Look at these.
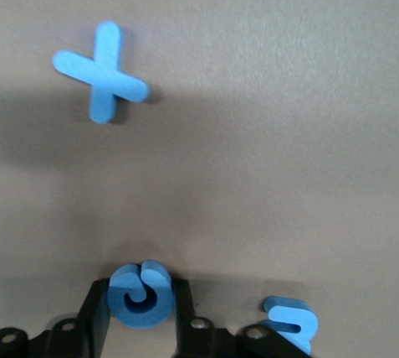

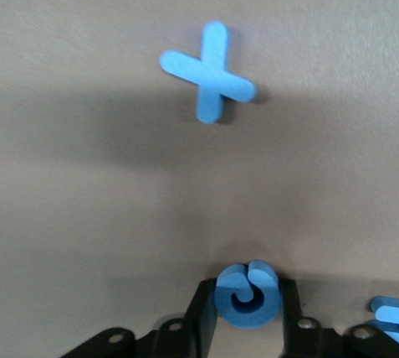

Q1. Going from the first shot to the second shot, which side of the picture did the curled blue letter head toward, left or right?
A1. Right

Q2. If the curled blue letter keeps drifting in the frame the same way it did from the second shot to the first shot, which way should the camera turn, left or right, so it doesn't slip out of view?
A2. Left

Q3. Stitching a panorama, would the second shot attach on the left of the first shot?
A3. Yes

